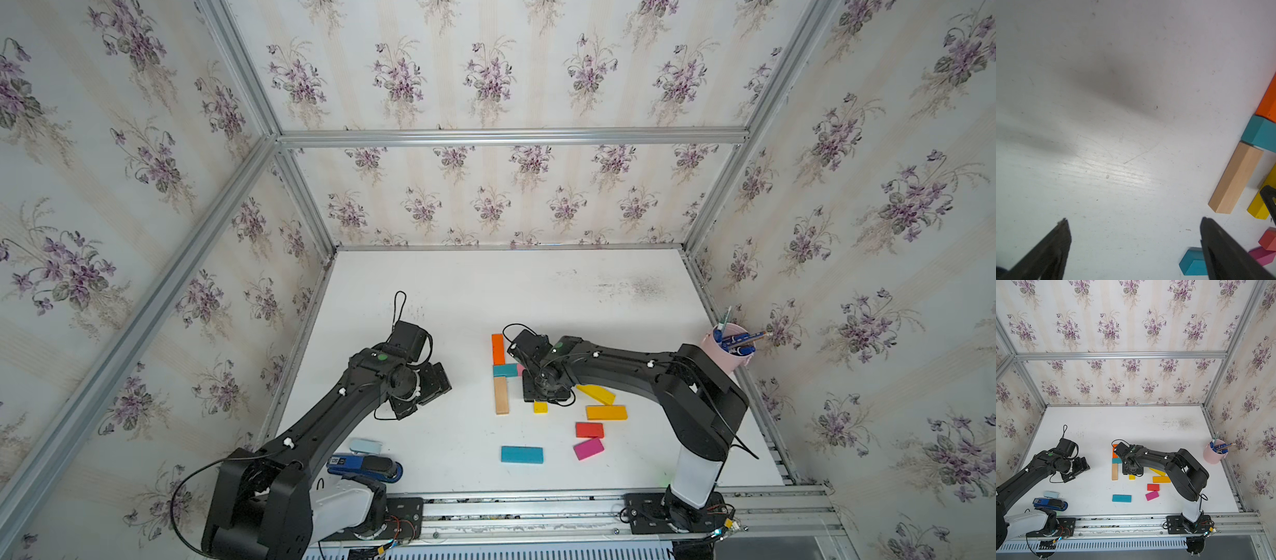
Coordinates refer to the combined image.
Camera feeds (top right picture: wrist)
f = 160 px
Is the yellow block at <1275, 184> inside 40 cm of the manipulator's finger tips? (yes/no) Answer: yes
